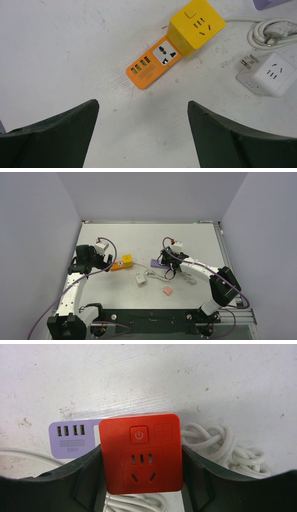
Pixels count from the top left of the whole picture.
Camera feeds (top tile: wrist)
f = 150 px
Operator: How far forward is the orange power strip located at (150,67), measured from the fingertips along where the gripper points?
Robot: 11.7 cm.
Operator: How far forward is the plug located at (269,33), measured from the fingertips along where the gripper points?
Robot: 16.7 cm.
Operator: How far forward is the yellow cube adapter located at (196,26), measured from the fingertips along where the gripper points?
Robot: 11.6 cm.
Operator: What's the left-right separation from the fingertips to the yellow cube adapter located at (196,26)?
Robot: 7.2 cm right.
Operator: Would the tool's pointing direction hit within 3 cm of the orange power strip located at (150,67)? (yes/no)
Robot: No.
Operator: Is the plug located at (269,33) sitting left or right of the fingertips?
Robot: Right.
